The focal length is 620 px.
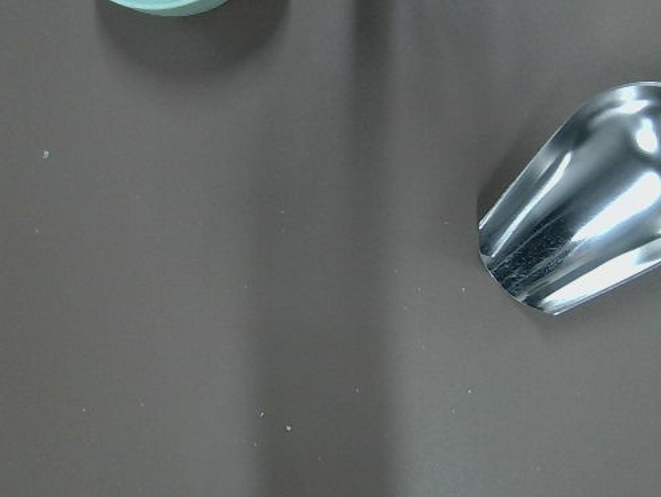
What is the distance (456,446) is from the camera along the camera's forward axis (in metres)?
0.38

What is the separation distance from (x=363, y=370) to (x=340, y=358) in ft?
0.05

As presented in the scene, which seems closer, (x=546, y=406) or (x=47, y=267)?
(x=546, y=406)

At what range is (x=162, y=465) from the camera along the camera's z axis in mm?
417

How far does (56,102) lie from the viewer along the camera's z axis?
43.0 centimetres

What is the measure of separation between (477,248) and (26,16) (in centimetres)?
34.5

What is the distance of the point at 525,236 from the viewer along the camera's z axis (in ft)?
1.18

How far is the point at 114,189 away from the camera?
42.2 centimetres

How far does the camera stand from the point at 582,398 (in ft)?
1.21

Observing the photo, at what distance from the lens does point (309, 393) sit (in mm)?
400

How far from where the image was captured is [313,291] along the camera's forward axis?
1.308 ft

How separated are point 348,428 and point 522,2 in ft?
0.94

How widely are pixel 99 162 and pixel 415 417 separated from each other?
267mm

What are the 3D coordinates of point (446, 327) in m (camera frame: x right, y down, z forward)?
(0.072, 0.049, 0.384)

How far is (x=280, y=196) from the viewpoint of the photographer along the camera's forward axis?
0.40 metres

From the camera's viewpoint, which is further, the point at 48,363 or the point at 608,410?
the point at 48,363

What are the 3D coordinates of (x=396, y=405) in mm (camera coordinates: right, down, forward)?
(42, 98, 390)

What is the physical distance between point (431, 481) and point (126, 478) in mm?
201

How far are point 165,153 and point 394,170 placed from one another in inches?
6.02

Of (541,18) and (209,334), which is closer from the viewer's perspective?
(541,18)

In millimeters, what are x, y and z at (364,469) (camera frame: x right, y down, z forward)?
(22, 139, 394)
